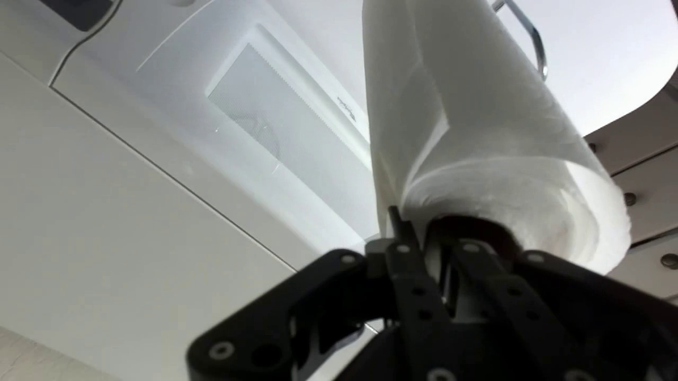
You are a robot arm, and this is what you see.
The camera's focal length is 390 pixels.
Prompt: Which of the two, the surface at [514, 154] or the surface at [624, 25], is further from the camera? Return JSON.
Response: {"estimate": "surface at [624, 25]"}

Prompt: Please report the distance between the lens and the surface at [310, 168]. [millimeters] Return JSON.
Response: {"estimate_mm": 401}

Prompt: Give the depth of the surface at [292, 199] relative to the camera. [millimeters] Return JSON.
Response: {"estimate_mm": 316}

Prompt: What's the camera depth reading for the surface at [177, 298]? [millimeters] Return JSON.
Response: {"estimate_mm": 381}

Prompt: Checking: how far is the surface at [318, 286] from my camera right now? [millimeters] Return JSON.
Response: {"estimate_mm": 106}

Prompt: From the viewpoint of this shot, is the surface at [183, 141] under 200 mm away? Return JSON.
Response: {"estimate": false}

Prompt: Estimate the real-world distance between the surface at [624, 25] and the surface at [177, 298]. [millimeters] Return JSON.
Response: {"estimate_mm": 593}

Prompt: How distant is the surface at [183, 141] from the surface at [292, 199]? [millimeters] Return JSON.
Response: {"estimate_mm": 95}

